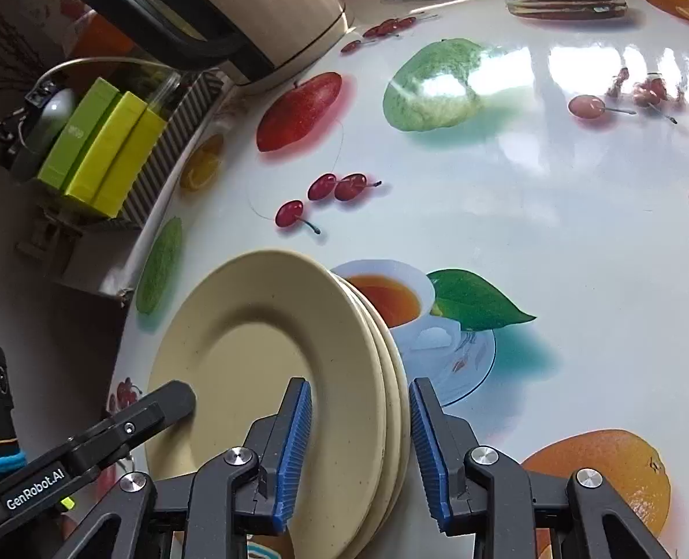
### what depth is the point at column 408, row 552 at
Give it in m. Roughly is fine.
The estimated depth of the point at column 408, row 552 from the camera is 0.10 m.

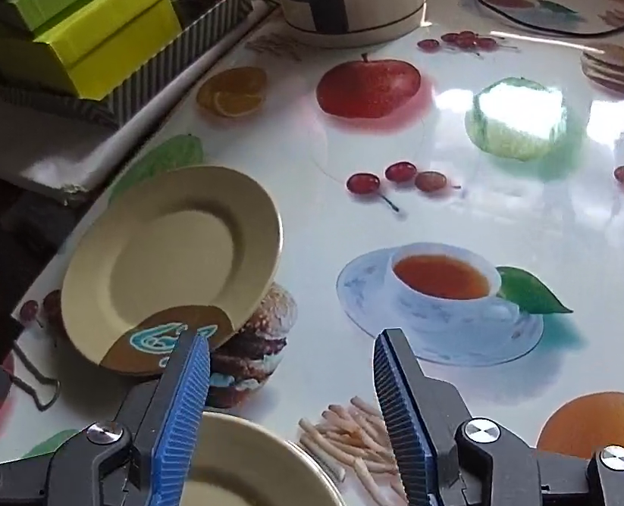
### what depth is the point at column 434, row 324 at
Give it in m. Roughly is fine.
The estimated depth of the point at column 434, row 324 from the camera is 0.23 m.

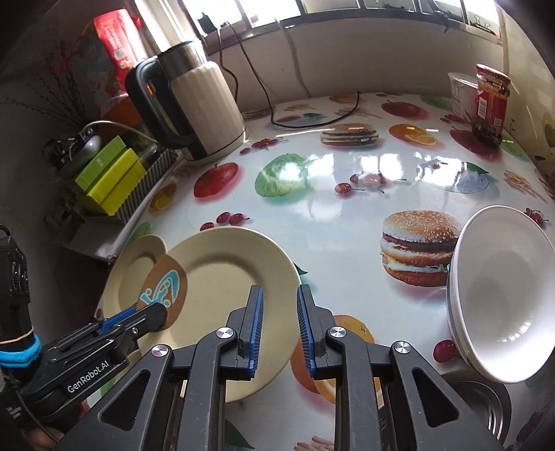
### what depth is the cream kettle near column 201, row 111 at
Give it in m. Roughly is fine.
The estimated depth of the cream kettle near column 201, row 111 from the camera is 0.30 m.

